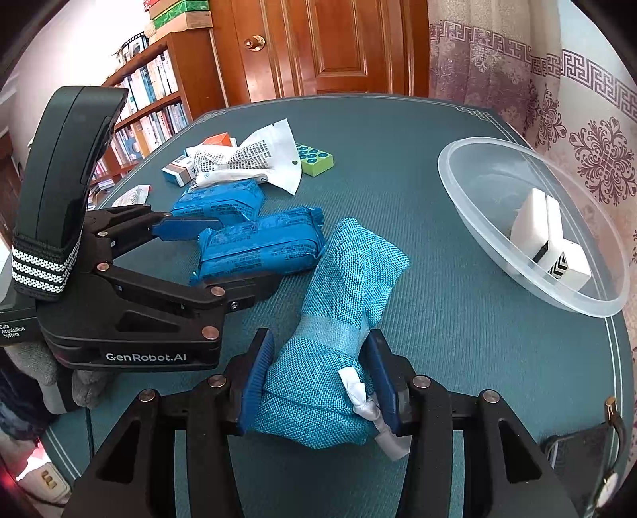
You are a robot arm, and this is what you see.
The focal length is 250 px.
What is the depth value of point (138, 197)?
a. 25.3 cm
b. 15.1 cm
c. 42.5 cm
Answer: a.
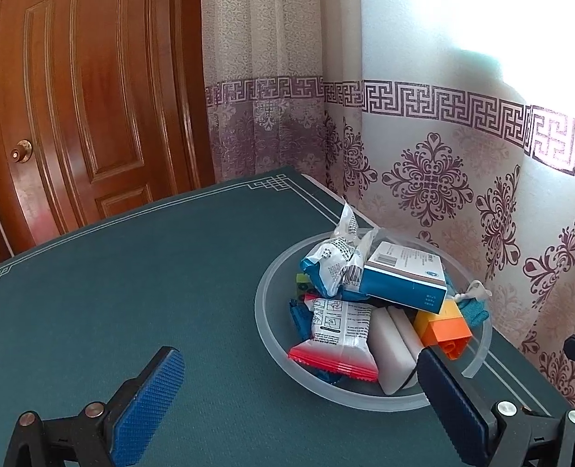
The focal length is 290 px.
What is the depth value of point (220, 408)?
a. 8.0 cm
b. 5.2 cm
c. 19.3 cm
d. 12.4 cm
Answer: c.
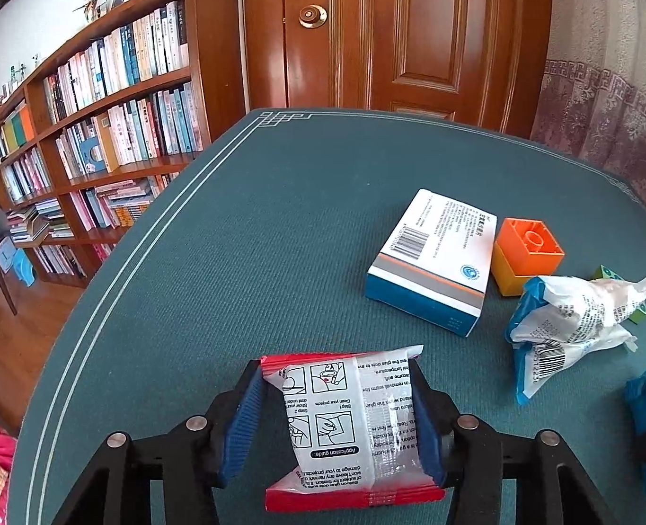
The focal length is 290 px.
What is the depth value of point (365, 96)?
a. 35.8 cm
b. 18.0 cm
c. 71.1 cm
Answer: c.
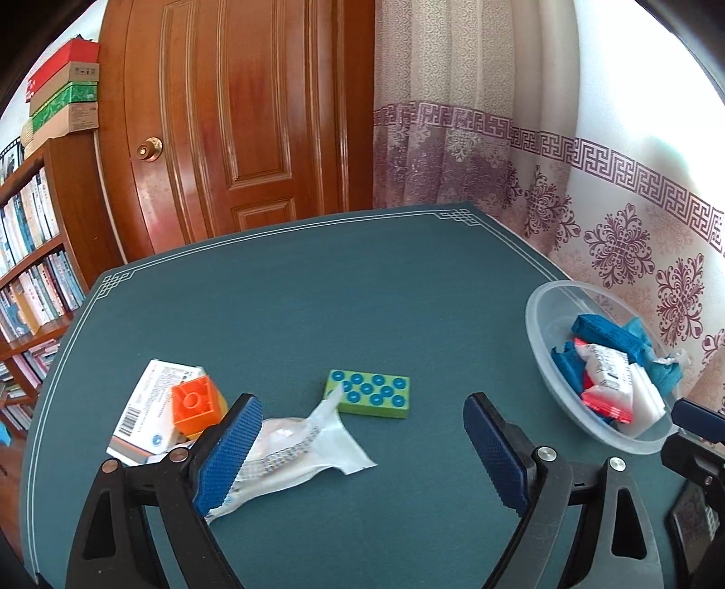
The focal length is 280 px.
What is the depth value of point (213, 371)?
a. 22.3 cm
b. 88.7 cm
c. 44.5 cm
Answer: a.
